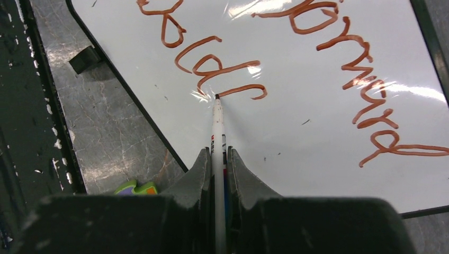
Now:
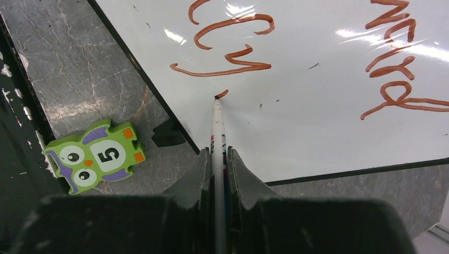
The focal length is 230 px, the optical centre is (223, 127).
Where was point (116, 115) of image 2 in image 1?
[141, 176]
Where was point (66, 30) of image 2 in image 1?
[106, 109]
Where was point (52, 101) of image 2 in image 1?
[89, 166]
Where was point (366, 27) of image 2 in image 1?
[343, 88]
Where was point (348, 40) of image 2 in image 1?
[331, 99]
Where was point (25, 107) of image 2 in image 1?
[67, 173]
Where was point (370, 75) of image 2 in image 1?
[358, 127]
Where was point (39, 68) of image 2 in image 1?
[82, 140]
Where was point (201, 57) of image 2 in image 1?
[212, 123]
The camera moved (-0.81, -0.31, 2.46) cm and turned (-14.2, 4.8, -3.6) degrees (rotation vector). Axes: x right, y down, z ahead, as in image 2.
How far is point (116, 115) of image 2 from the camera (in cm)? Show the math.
Same point in image 1: (141, 176)
Lens distortion: small
With the camera's turn undone = (141, 176) rotated by (14.2, -4.8, 3.6) degrees = (119, 113)
Shift in x = 119 - 116 = 3 px, too small to triangulate
Depth ~ 20.9 cm
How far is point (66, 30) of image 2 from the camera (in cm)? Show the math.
Same point in image 1: (106, 109)
Lens distortion: small
With the camera's turn undone = (106, 109) rotated by (14.2, -4.8, 3.6) degrees = (76, 38)
Shift in x = 76 - 66 = 10 px
Pixels from centre = 76 - 223 = -147 px
Depth = (focal length * move right - pixels from centre * move ahead) / shift = (230 * (-0.81) - (-147) * 2.46) / 10 = (-186.3 - (-361.62)) / 10 = 175.32 / 10 = 17.5 cm
